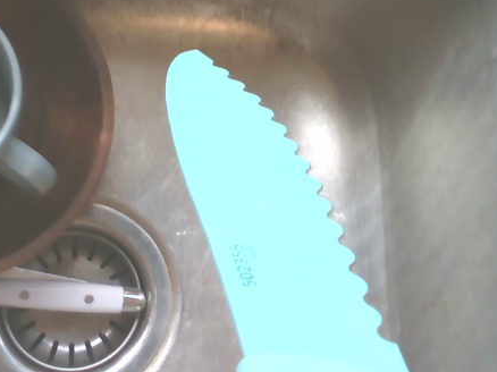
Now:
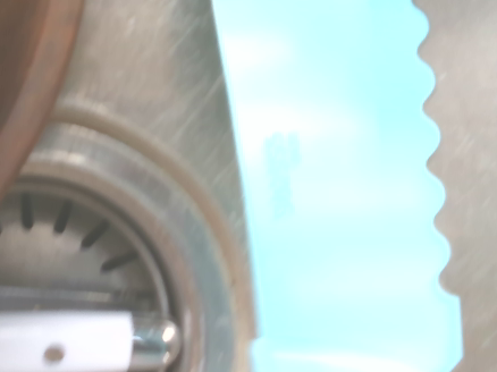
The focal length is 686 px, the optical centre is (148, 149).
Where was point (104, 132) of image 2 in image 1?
[114, 204]
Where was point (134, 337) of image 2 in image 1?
[124, 295]
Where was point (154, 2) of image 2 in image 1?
[136, 149]
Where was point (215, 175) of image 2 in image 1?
[162, 224]
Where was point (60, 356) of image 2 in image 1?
[91, 301]
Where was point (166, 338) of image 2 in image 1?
[139, 298]
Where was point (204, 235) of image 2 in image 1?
[157, 252]
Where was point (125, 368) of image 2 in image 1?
[120, 310]
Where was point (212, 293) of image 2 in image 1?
[160, 279]
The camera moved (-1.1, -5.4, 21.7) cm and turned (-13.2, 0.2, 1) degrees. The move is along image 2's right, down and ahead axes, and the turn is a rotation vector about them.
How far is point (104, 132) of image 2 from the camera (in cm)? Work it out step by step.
Same point in image 1: (114, 204)
Lens distortion: small
Corrected for the turn = (114, 204) rotated by (13.2, -0.2, -1) degrees = (111, 46)
Parallax in y = 46 - 132 = -86 px
Pixels from centre = 46 - 149 = -103 px
Depth = (focal length * move down - pixels from centre * move ahead) / parallax = (686 * (-5.4) - (-103) * 21.7) / (-86) = (-3704.4 - (-2235.1)) / (-86) = -1469.3 / (-86) = 17.1 cm
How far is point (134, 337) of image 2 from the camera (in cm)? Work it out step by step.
Same point in image 1: (124, 295)
Lens distortion: small
Corrected for the turn = (124, 295) rotated by (13.2, -0.2, -1) degrees = (123, 135)
Parallax in y = 135 - 337 = -202 px
Pixels from centre = 135 - 149 = -14 px
Depth = (focal length * move down - pixels from centre * move ahead) / parallax = (686 * (-5.4) - (-14) * 21.7) / (-202) = (-3704.4 - (-303.8)) / (-202) = -3400.6 / (-202) = 16.8 cm
